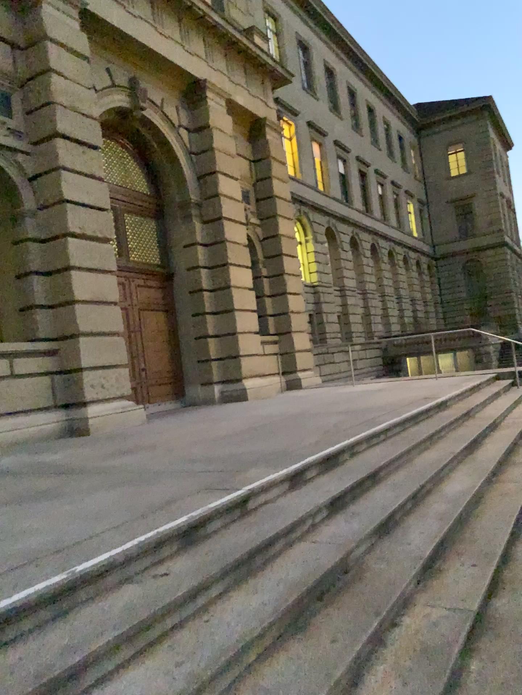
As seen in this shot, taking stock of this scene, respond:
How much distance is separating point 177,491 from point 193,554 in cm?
92

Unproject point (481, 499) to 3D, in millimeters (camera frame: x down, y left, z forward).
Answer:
(1282, -1776, 4645)

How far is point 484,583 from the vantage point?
10.5 feet

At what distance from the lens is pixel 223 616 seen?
7.74ft

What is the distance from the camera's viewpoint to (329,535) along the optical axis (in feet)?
10.8

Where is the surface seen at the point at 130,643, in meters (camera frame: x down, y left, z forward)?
(1.11, 0.47, 2.12)

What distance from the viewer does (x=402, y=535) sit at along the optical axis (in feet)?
11.7

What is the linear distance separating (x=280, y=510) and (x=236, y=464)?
0.91m

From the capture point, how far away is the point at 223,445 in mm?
4965

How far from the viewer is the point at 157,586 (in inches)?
95.7

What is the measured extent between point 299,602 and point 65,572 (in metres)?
1.07

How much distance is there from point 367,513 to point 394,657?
1.27 m

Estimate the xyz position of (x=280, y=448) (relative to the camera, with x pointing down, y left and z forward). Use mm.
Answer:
(871, -163, 4660)

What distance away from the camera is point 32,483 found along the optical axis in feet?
14.3

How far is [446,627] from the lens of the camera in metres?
2.66

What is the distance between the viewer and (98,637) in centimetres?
203
